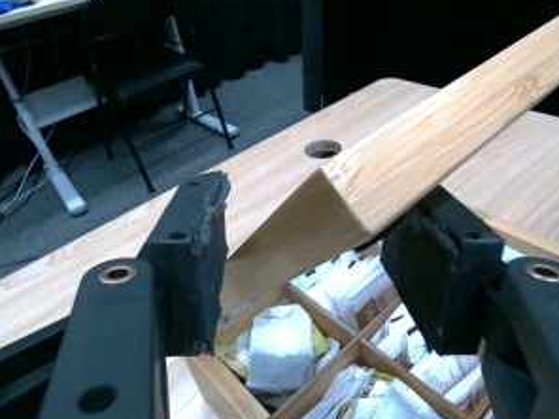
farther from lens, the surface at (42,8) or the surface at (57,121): the surface at (57,121)
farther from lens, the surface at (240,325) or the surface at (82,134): the surface at (82,134)
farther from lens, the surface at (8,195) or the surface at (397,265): the surface at (8,195)
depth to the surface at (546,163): 0.47 m
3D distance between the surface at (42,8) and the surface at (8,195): 0.87 m
